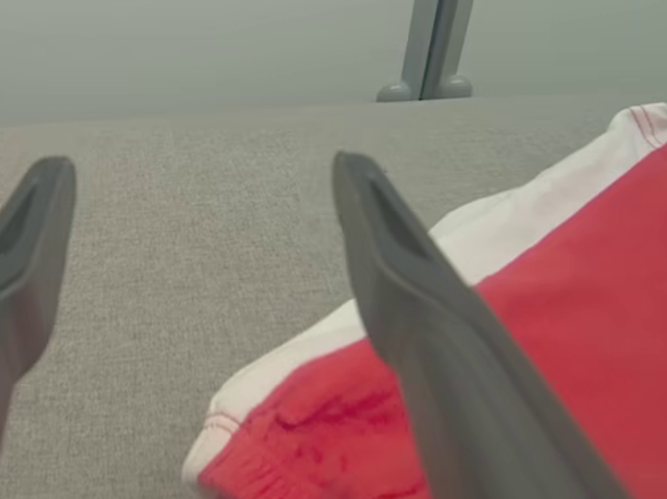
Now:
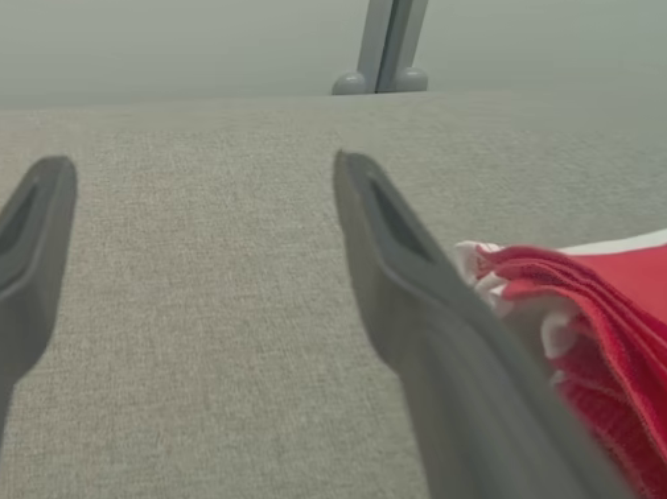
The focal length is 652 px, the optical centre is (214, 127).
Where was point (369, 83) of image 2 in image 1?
[413, 92]
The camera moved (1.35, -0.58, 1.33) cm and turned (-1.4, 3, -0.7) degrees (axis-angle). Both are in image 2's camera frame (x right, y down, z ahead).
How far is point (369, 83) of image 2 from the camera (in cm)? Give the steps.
Match in image 1: (413, 92)
Lens distortion: small
Without the rotation = (413, 92) rotated by (1.4, -3, 0.7) degrees = (377, 79)
Parallax in x = 377 - 369 = 8 px, too small to triangulate
Depth ≈ 75.8 cm
